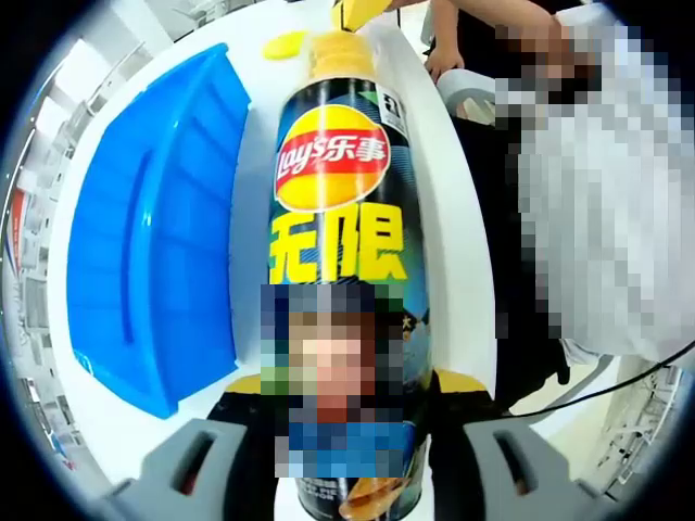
Question: Give the depth of the spot at pixel (x=409, y=102) relative to the camera. Use centimeters. Round it.
Answer: It's roughly 14cm from the lens.

Question: Measure how far the spot at pixel (x=529, y=202) and the spot at pixel (x=200, y=213) are from each other. Use centimeters. Round it.
Answer: It's about 29cm.

Question: Depth to the spot at pixel (x=457, y=339), please. Use centimeters. Round it.
Answer: 12cm or so.

Question: Which sits further from the lens, the spot at pixel (x=200, y=213) or the spot at pixel (x=529, y=202)?
Answer: The spot at pixel (x=529, y=202) is deeper.

